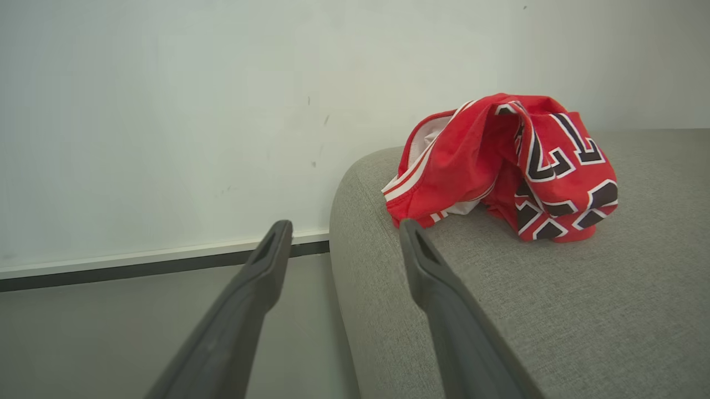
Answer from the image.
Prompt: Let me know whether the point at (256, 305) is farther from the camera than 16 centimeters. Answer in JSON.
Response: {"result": false}

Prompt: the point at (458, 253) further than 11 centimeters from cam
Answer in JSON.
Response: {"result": true}

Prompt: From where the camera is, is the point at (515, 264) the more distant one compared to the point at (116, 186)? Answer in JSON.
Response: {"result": false}

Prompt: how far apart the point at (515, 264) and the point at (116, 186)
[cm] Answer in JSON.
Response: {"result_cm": 66.0}

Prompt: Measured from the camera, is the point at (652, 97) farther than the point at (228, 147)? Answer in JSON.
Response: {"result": true}

